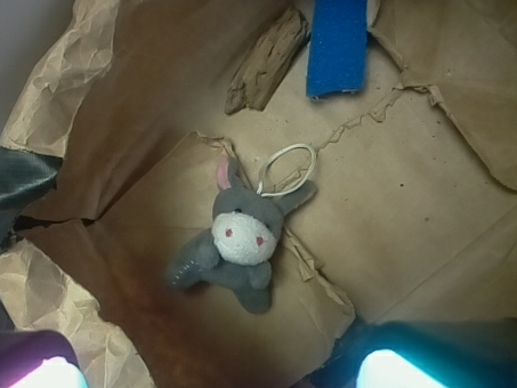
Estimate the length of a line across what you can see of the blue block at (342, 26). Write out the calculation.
Actual span ≈ 2.7 cm
Edge pixels: (312, 24), (367, 28)
Apparent span = sqrt((367 - 312)^2 + (28 - 24)^2) = 55 px
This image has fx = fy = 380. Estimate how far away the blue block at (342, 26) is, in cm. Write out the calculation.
Depth = focal length * actual span / apparent span = 380 * 2.7 / 55 = 18.7 cm
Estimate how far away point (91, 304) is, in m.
0.14
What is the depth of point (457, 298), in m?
0.18
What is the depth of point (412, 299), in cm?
19.7
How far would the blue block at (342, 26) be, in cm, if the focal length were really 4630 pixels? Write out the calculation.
Depth = focal length * actual span / apparent span = 4630 * 2.7 / 55 = 227.3 cm
